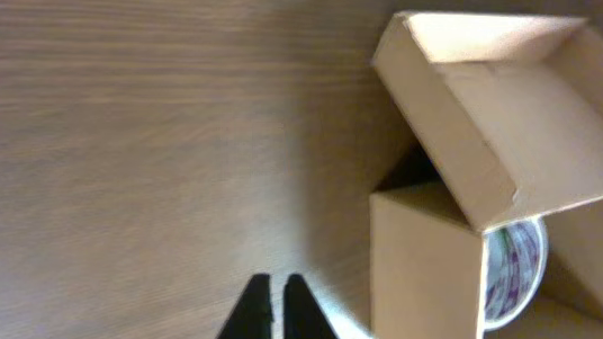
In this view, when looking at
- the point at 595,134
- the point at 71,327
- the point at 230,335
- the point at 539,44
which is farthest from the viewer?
the point at 539,44

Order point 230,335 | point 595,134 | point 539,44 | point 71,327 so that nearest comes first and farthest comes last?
point 230,335 → point 71,327 → point 595,134 → point 539,44

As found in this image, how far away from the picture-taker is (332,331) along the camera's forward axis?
65 millimetres

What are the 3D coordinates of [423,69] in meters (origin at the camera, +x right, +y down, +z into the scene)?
(0.073, -0.060, 0.220)

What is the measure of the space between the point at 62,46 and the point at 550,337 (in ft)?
1.35

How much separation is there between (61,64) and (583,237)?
42.3cm

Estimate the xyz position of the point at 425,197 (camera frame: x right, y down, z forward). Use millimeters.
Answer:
(90, 20, 270)

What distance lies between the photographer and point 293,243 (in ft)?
0.89

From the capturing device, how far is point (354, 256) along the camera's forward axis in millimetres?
299

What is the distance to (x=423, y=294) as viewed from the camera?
0.841ft

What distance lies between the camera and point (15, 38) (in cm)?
17.8

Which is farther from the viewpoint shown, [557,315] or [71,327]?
[557,315]

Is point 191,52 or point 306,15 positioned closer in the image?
point 191,52

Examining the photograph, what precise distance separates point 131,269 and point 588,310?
0.38m

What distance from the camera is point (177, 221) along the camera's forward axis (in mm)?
231

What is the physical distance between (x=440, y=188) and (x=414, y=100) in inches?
3.54

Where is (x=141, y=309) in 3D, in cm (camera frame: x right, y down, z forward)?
(-10.4, 9.0, 23.2)

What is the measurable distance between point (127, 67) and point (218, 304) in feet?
0.55

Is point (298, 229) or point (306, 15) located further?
point (298, 229)

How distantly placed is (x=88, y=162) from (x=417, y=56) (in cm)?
20.4

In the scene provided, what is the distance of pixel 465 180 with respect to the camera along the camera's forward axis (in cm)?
20.8

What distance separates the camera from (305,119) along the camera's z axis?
10.13 inches

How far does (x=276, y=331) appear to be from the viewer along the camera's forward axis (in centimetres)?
27.7
